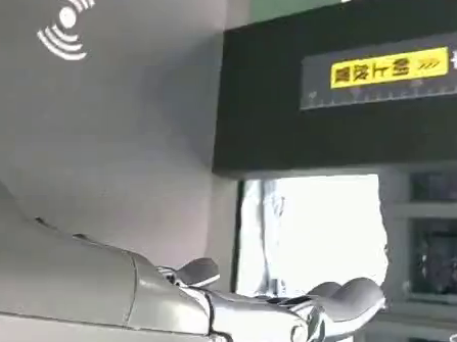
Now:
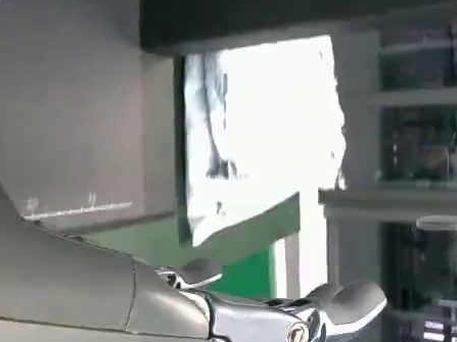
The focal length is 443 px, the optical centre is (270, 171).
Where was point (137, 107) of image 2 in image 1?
[203, 225]
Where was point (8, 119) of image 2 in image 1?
[100, 237]
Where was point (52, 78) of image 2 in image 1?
[139, 199]
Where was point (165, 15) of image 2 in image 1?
[237, 145]
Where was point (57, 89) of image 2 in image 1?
[142, 209]
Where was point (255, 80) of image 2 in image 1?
[307, 201]
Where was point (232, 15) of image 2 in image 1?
[300, 151]
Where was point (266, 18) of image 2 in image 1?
[331, 157]
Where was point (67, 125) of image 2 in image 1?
[146, 241]
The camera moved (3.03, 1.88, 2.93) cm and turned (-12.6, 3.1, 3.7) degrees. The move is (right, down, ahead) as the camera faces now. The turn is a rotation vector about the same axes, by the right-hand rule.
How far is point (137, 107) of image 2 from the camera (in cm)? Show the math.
In image 1: (203, 225)
Lens distortion: small
Without the rotation = (203, 225) rotated by (12.6, -3.1, -3.7) degrees = (179, 132)
Parallax in x = 179 - 137 = 42 px
Pixels from centre = 179 - 270 = -91 px
Depth = (focal length × move right - pixels from centre × move ahead) / parallax = (443 × 3.03 - (-91) × 2.93) / 42 = (1342.29 - (-266.63)) / 42 = 1608.92 / 42 = 38.3 cm
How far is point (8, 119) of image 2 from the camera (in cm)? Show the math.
In image 1: (100, 237)
Lens distortion: small
Without the rotation = (100, 237) rotated by (12.6, -3.1, -3.7) degrees = (75, 151)
Parallax in x = 75 - 8 = 67 px
Pixels from centre = 75 - 270 = -195 px
Depth = (focal length × move right - pixels from centre × move ahead) / parallax = (443 × 3.03 - (-195) × 2.93) / 67 = (1342.29 - (-571.35)) / 67 = 1913.64 / 67 = 28.6 cm
